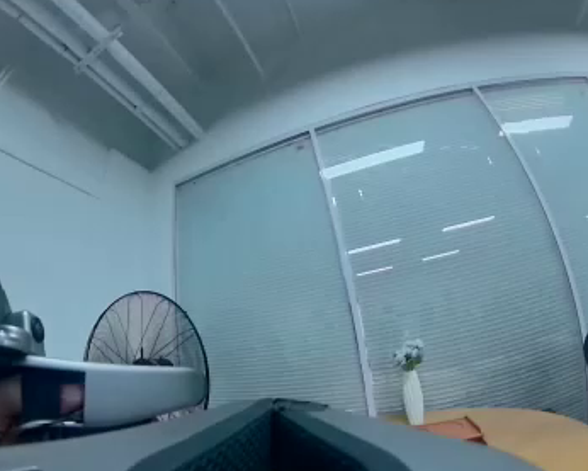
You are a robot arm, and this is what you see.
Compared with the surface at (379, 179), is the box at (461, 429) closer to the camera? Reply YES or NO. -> YES
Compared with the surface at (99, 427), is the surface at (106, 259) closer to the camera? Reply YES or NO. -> NO
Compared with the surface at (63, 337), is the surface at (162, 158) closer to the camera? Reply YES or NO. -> NO
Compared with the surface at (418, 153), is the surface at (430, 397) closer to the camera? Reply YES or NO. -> YES
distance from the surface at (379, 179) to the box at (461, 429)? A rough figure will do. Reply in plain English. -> That's roughly 1.23 m.
